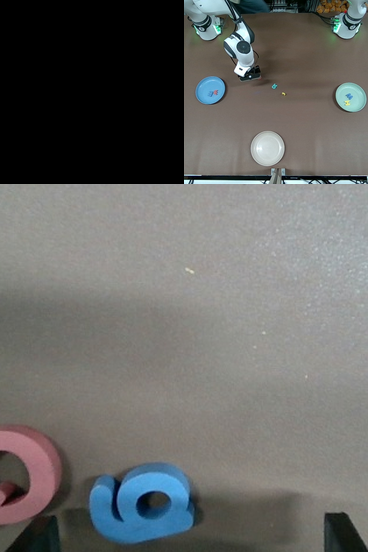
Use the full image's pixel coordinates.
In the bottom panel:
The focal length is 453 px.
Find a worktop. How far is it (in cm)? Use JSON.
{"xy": [313, 249], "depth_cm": 14.9}
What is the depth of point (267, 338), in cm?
15.2
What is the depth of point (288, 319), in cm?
15.2
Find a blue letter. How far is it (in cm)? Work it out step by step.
Location: (140, 504)
Endpoints: (90, 515), (191, 492)
Apparent size = √((191 − 90)² + (515 − 492)²) = 104 px
Physical size ≈ 3.4 cm
Depth = focal length × physical size / apparent size = 453 × 3.4 / 104 = 14.8 cm
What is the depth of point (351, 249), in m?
0.15
